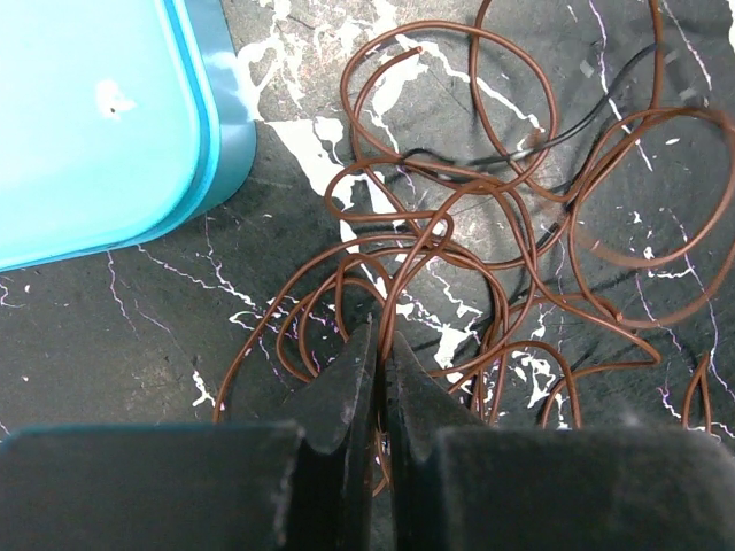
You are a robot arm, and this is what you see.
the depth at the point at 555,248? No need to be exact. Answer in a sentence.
In this image, the depth of the point at 555,248 is roughly 0.16 meters.
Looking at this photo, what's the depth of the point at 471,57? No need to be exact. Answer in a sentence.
From the viewpoint of this photo, the point at 471,57 is 0.14 meters away.
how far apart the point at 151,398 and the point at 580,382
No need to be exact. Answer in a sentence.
The segment joining the point at 151,398 and the point at 580,382 has a length of 0.15 meters.
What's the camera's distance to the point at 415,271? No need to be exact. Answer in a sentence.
Seen from the camera, the point at 415,271 lies at a depth of 0.15 meters.
